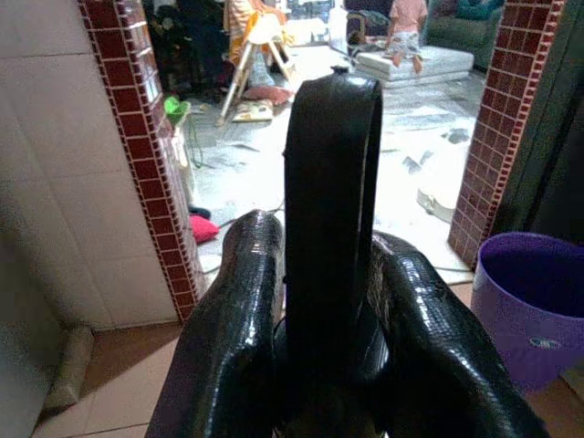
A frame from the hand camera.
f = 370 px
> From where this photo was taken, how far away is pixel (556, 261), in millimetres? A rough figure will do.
878 millimetres
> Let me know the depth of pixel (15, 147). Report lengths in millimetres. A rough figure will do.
787 millimetres
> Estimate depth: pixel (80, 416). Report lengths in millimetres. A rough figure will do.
884 millimetres
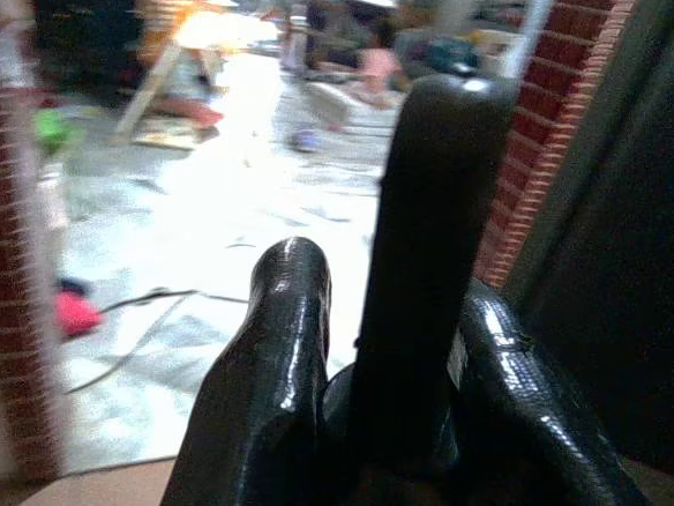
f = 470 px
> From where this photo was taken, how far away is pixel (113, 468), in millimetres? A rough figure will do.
948 millimetres
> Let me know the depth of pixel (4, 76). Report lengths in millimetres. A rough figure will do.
553 millimetres
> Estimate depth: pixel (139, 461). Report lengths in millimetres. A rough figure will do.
969 millimetres
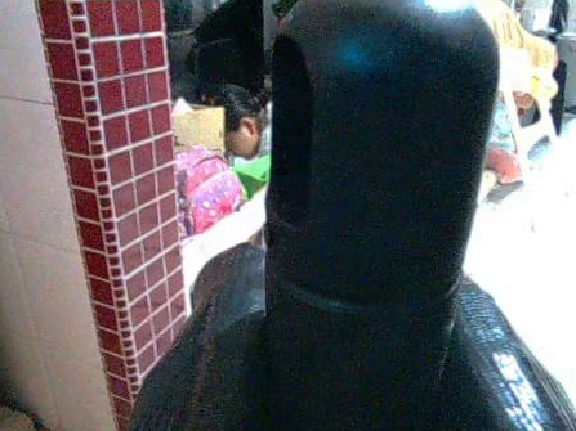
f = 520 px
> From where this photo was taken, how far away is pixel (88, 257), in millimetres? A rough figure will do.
818 millimetres
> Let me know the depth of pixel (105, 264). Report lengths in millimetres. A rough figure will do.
801 millimetres
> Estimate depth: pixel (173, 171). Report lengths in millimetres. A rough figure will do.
885 millimetres
